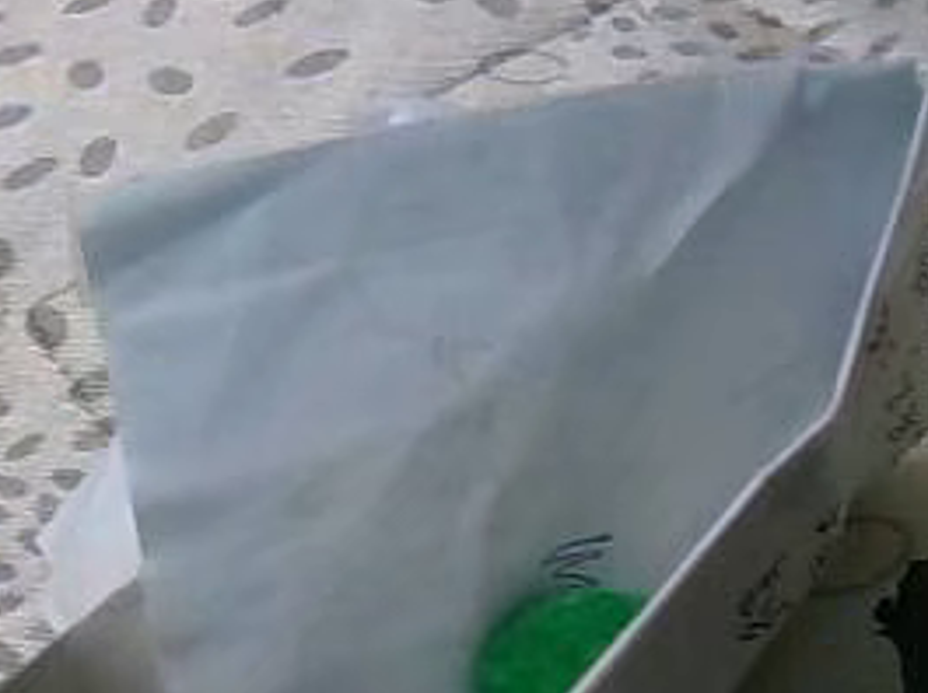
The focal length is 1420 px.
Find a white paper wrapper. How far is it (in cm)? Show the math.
Position in the image: (446, 365)
Opposite edges: (125, 443), (808, 583)
Apparent span = √((808 − 125)² + (583 − 443)²) = 697 px
Physical span ≈ 5.1 cm
Distance from the camera = focal length × physical span / apparent span = 1420 × 5.1 / 697 = 10.4 cm
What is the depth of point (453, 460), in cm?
10.2
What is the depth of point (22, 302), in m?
0.172
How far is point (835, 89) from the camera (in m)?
0.104
